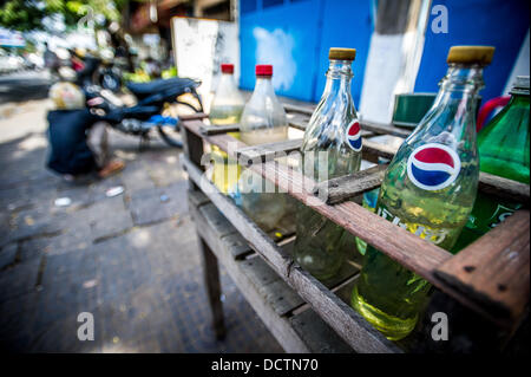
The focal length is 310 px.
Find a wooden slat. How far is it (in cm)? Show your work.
Location: (353, 218)
Edge pixels: (209, 137), (438, 265)
Apparent span = sqrt((438 - 209)**2 + (265 - 137)**2) = 262 px
Actual span ~ 33.7 cm
Distance from the camera = focal length * actual span / apparent span = 310 * 33.7 / 262 = 39.9 cm
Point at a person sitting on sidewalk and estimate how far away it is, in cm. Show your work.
Location: (77, 136)
Edge pixels: (57, 83), (100, 177)
Apparent span = sqrt((100 - 57)**2 + (177 - 83)**2) = 103 px
Actual span ~ 78.0 cm
Distance from the camera = focal length * actual span / apparent span = 310 * 78.0 / 103 = 234.8 cm
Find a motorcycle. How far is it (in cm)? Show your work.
Location: (145, 104)
Edge pixels: (76, 83), (202, 111)
Apparent span = sqrt((202 - 76)**2 + (111 - 83)**2) = 129 px
Actual span ~ 118.5 cm
Distance from the camera = focal length * actual span / apparent span = 310 * 118.5 / 129 = 284.8 cm
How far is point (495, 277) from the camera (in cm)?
31.1
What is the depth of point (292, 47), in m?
1.603
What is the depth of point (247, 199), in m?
0.926
